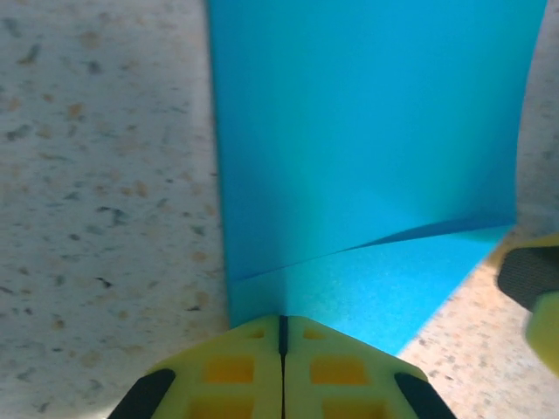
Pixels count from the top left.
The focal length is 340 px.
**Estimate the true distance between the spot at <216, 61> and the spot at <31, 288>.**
about 5.9 cm

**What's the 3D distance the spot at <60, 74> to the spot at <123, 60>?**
about 1.1 cm

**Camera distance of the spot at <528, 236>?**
about 13.6 cm

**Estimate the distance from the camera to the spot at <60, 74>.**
about 6.0 cm

